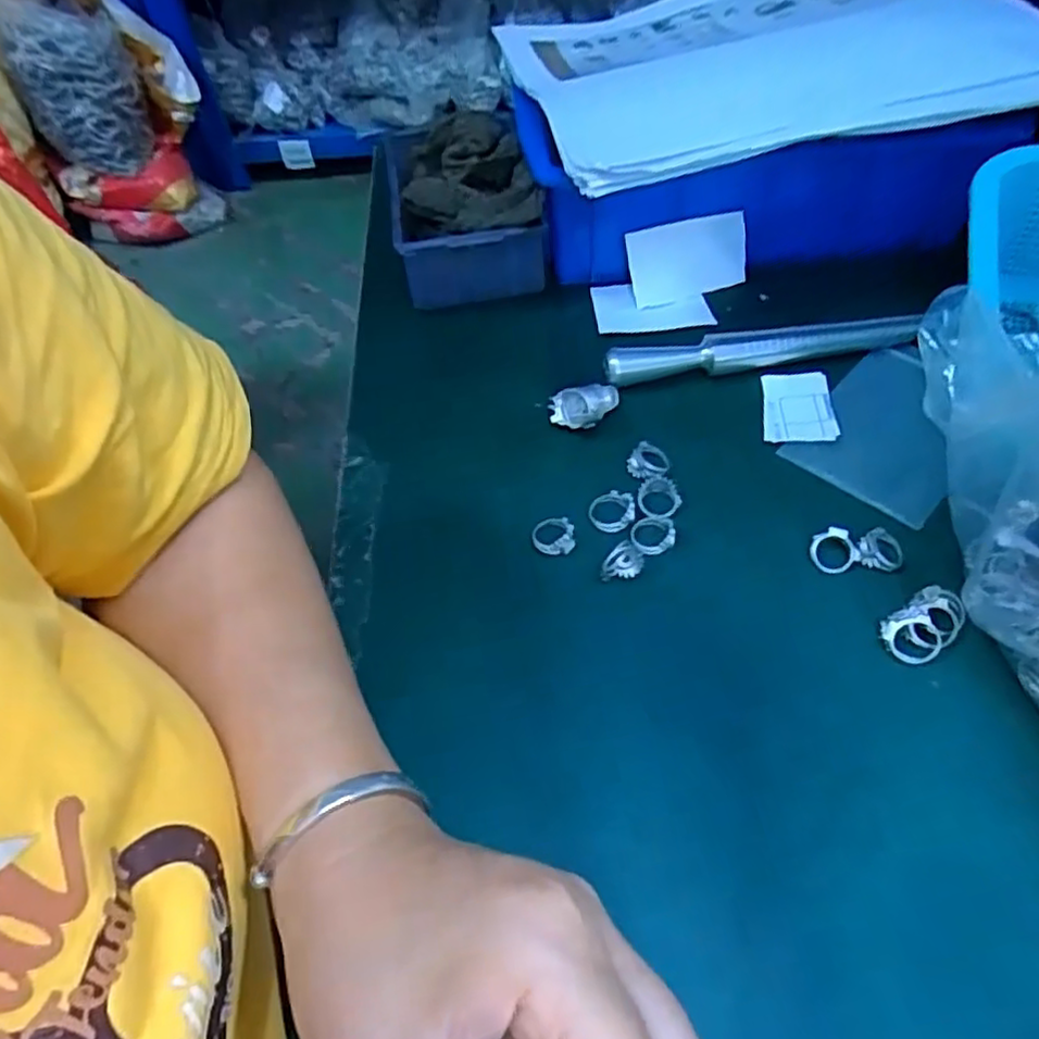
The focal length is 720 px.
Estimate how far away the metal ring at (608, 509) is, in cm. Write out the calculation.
Edge pixels: (587, 513), (636, 513)
Physical size: about 2.5 cm
Size in the image = 636 - 587 = 49 px
Distance from the camera = focal length * physical size / size in the image = 720 * 2.5 / 49 = 36.7 cm
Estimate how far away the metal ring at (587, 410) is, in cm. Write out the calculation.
Edge pixels: (549, 413), (619, 402)
Physical size: about 4.0 cm
Size in the image = sqrt((619 - 549)^2 + (413 - 402)^2) = 71 px
Distance from the camera = focal length * physical size / size in the image = 720 * 4.0 / 71 = 40.6 cm
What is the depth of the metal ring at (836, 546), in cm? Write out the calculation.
Edge pixels: (808, 552), (859, 552)
Physical size: about 2.5 cm
Size in the image = 859 - 808 = 51 px
Distance from the camera = focal length * physical size / size in the image = 720 * 2.5 / 51 = 35.3 cm
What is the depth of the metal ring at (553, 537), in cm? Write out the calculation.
Edge pixels: (531, 537), (574, 537)
Physical size: about 2.2 cm
Size in the image = 574 - 531 = 43 px
Distance from the camera = focal length * physical size / size in the image = 720 * 2.2 / 43 = 36.8 cm
